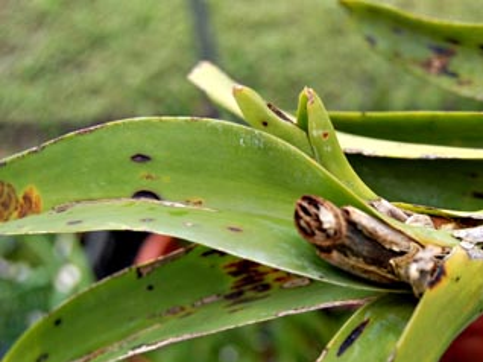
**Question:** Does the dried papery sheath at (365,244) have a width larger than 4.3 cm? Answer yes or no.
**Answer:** No

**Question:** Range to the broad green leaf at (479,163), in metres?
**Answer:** 0.488

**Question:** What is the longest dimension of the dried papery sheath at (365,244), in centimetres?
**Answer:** 4.7

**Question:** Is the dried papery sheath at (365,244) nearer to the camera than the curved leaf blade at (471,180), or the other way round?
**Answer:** dried papery sheath

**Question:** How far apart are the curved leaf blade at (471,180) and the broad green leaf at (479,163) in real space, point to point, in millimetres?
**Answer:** 7

